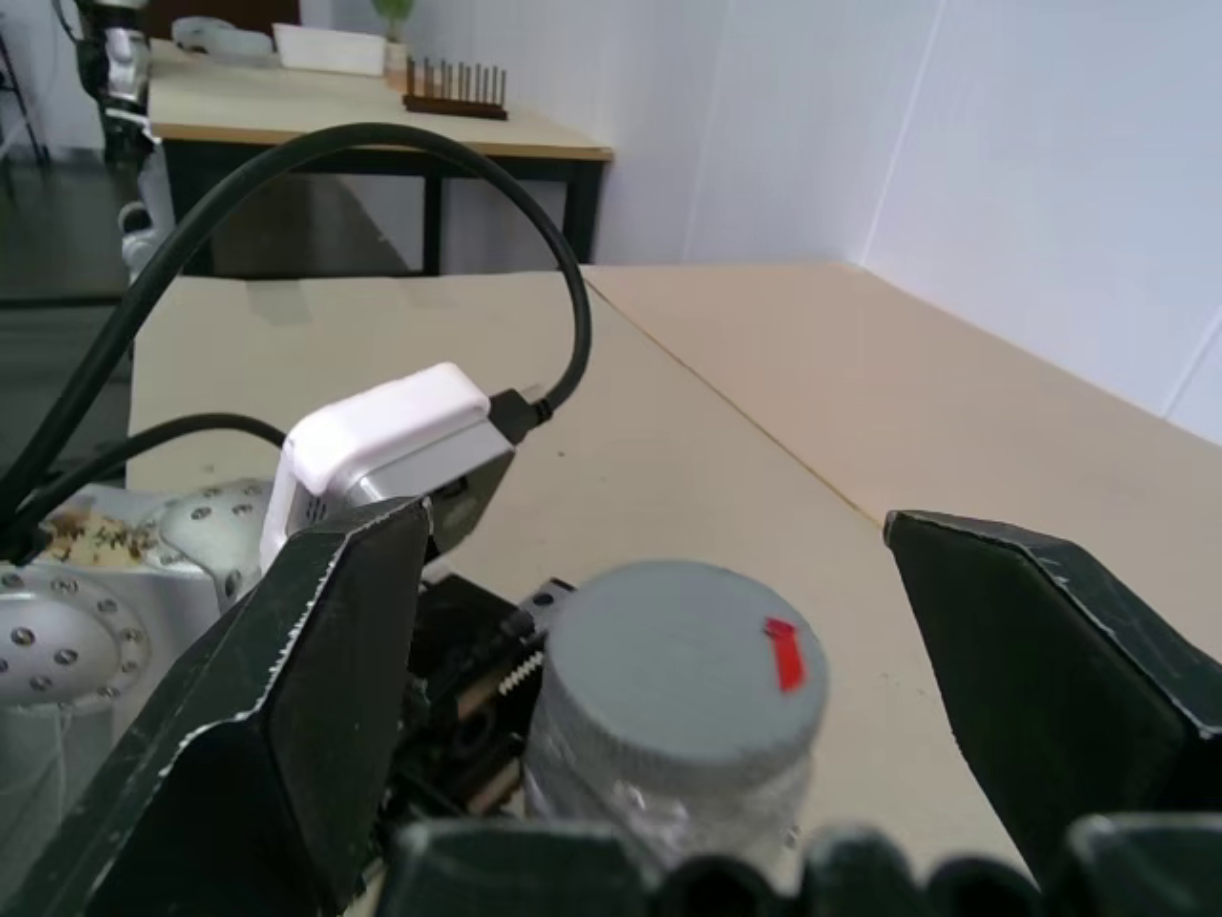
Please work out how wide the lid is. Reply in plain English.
The span of the lid from edge to edge is 1.8 in.
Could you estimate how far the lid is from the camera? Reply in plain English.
Seen from the camera, the lid lies at a depth of 4.9 in.
